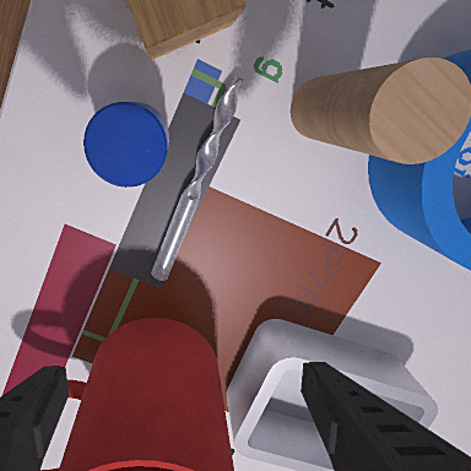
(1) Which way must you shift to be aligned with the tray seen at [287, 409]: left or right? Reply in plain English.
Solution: To grasp the tray seen at [287, 409], the jaws have to slide right.
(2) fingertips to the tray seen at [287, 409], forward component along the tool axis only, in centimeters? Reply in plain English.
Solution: Looking down the gripper's axis, the fingertips are behind the tray seen at [287, 409] by 12.7 cm.
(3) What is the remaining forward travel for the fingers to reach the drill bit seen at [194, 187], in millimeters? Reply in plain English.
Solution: In the gripper's forward direction, the gap from the tips to the drill bit seen at [194, 187] measures 117 mm.
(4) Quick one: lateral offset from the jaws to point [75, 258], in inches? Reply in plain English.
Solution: Measured left/right from the fingertips, point [75, 258] sits 2.4 in to the left.
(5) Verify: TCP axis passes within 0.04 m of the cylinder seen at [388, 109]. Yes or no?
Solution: No
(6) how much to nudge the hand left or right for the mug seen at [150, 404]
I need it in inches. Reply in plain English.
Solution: Lining my fingers up with the mug seen at [150, 404] takes a sideways move of 0.6 in to the left.
